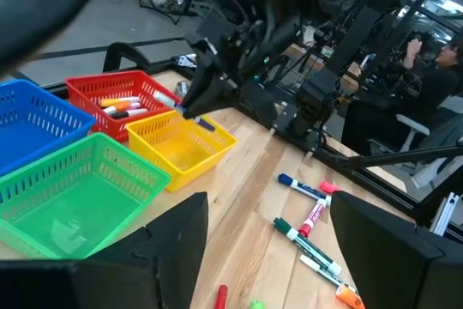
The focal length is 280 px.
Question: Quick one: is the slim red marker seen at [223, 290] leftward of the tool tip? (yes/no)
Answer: Yes.

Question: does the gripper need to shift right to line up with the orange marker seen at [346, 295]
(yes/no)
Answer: Yes.

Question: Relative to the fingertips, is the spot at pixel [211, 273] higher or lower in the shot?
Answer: Lower.

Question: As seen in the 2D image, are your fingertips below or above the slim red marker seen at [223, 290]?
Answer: Above.

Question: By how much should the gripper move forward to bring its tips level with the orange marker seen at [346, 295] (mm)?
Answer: Around 199 mm.

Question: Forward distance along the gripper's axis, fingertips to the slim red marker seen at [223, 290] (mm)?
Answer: Around 145 mm.

